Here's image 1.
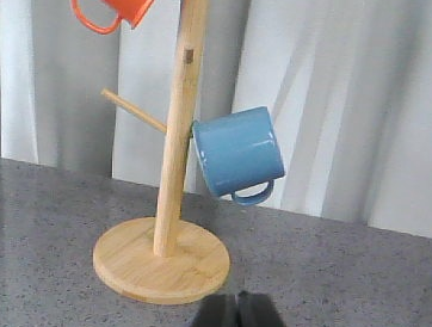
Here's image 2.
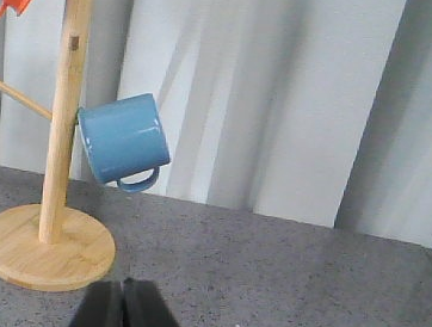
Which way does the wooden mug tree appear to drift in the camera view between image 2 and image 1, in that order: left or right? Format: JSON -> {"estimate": "right"}
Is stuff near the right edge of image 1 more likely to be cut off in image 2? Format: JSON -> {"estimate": "no"}
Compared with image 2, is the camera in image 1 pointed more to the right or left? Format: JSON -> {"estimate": "left"}
